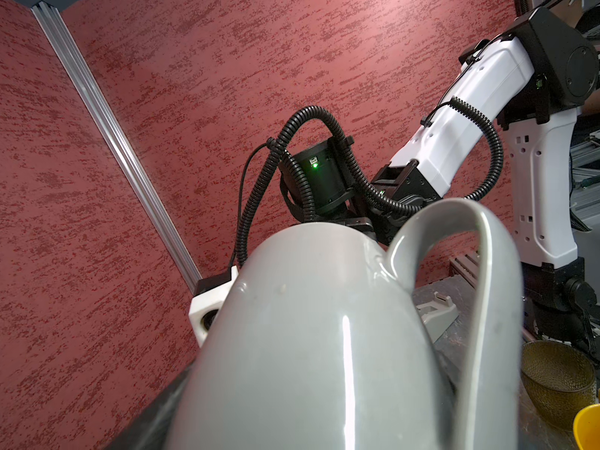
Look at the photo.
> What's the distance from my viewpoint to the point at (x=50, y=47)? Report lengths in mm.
About 633 mm.
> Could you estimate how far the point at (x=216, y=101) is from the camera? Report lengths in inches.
About 26.0 in.
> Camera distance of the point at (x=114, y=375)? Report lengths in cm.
About 51.2 cm.
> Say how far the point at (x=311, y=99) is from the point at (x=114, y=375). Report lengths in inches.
About 27.2 in.
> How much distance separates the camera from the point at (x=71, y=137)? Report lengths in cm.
About 59.9 cm.
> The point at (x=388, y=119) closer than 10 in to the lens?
No.
